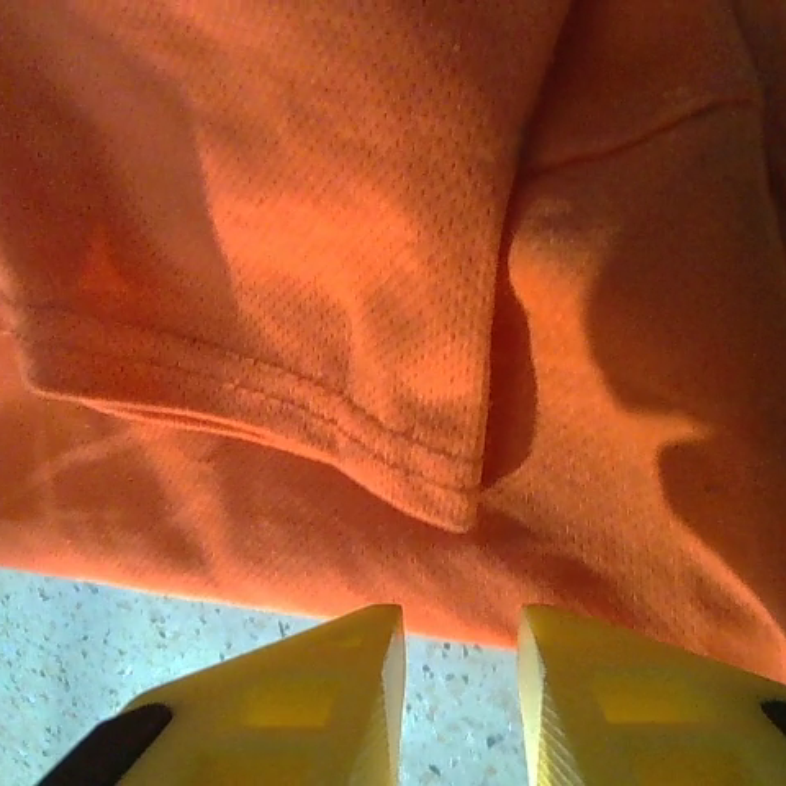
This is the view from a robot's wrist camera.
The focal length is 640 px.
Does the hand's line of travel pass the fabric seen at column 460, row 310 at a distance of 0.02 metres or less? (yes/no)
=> No.
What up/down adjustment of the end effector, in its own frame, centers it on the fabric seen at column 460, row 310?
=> Up: 0.045 metres.
